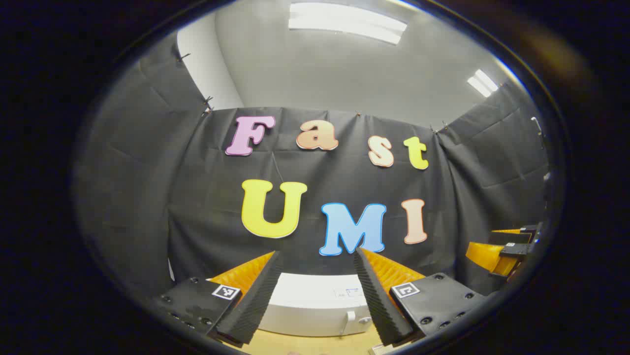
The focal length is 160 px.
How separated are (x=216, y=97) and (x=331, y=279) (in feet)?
7.972

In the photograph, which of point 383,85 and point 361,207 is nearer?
point 361,207

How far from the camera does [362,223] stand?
76.0cm

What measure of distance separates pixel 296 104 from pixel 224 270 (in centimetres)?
269.0

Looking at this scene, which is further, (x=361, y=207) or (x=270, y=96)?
(x=270, y=96)

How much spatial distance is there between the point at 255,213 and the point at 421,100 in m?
2.806

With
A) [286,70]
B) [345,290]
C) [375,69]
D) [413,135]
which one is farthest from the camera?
[286,70]

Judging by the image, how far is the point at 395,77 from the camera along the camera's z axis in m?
1.539

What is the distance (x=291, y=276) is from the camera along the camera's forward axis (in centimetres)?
55.9

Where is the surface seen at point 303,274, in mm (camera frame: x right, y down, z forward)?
(-51, 482, 591)

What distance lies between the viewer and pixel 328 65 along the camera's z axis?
1614mm

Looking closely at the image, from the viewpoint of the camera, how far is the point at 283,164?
0.850 meters

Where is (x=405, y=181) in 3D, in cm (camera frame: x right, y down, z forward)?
(55.9, 0.5, 86.4)

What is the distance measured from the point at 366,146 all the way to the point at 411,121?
7.192 ft

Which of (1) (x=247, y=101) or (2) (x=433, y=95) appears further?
(1) (x=247, y=101)

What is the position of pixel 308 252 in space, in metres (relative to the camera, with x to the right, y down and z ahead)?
(-0.031, 0.398, 0.693)

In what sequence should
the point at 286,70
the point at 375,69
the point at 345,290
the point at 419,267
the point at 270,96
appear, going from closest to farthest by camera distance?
1. the point at 345,290
2. the point at 419,267
3. the point at 375,69
4. the point at 286,70
5. the point at 270,96

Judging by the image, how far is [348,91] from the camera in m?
2.002

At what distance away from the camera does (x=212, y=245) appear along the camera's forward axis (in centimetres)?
63.1

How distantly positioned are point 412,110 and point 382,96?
0.633 meters

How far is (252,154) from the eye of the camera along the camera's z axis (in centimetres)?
86.3

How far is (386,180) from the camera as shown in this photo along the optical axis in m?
0.857

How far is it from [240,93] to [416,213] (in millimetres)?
3014
